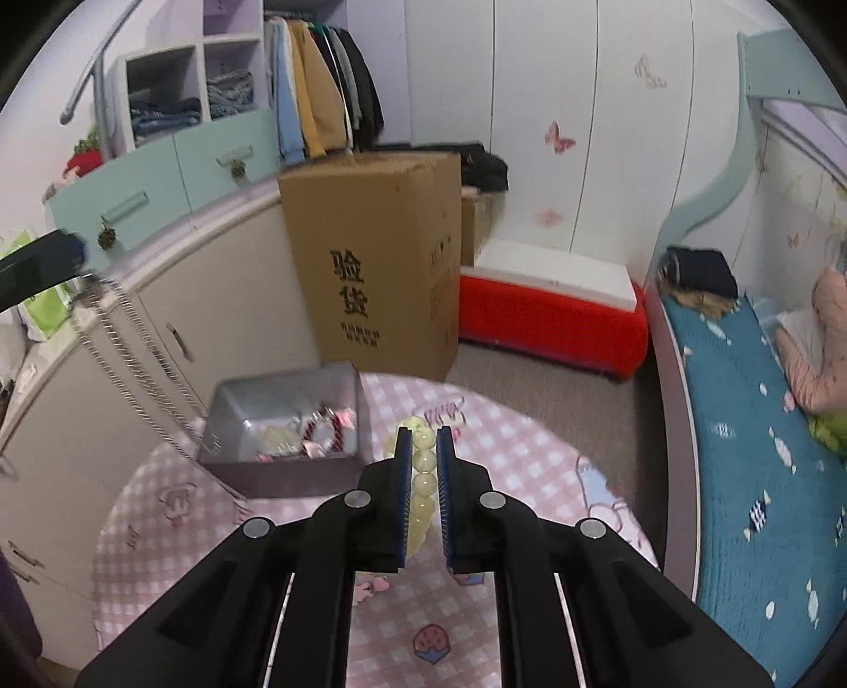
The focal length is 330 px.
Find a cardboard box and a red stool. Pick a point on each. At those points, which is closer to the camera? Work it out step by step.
Cardboard box: pixel (375, 225), depth ≈ 75.5 cm
Red stool: pixel (560, 328), depth ≈ 115.8 cm
Compare the depths: 75.5 < 115.8
Closer to the camera: cardboard box
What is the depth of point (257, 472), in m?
0.219
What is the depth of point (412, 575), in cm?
20.8
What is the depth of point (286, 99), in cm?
70.8
